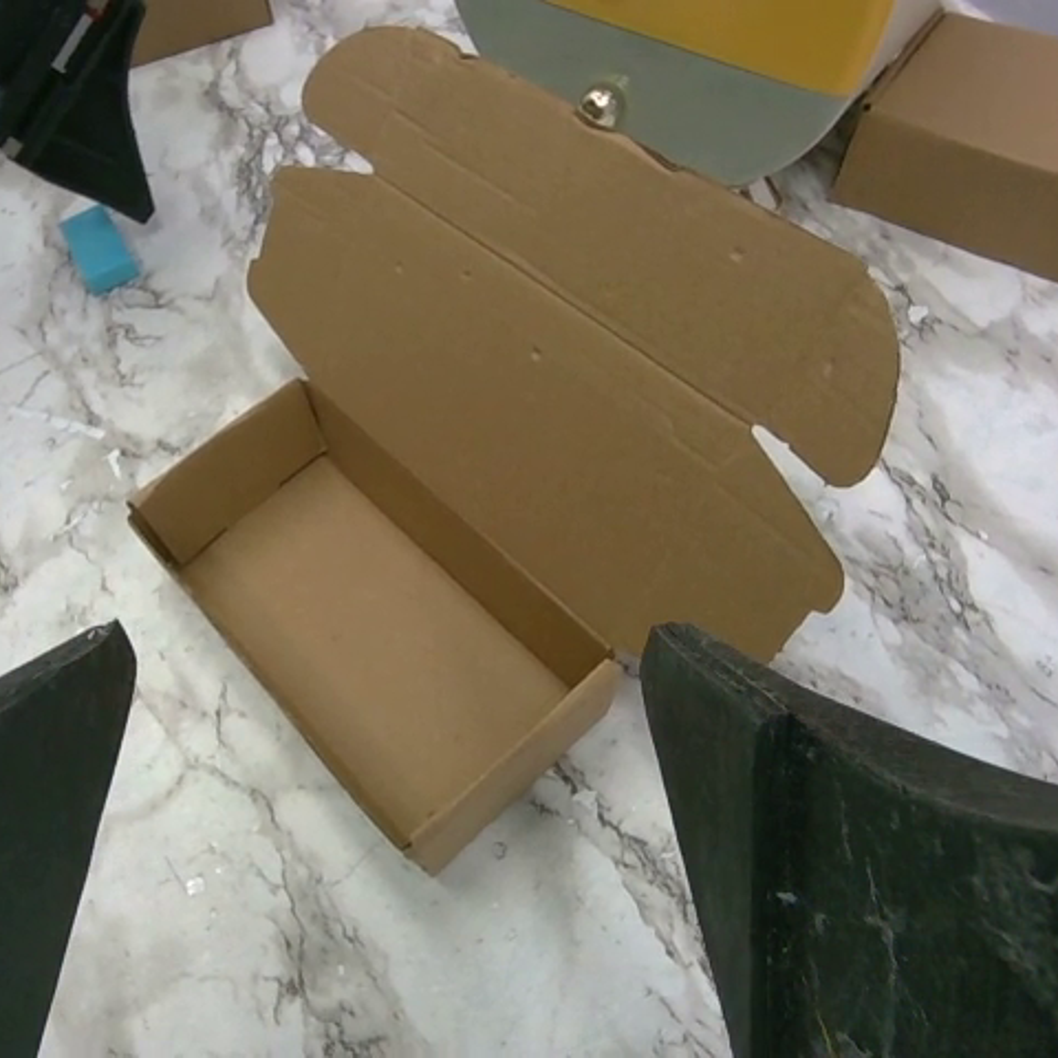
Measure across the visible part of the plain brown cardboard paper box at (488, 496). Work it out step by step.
Real size: about 23.3 cm
Opposite edges: (338, 777), (664, 169)
Size in the image = sqrt((664 - 338)^2 + (777 - 169)^2) = 690 px
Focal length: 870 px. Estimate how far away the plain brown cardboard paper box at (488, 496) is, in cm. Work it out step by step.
Depth = focal length * real size / size in the image = 870 * 23.3 / 690 = 29.4 cm
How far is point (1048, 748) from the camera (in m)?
0.307
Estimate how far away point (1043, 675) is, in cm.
31.9
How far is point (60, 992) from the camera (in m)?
0.310
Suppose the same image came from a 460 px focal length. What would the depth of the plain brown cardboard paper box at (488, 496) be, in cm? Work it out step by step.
Depth = focal length * real size / size in the image = 460 * 23.3 / 690 = 15.5 cm
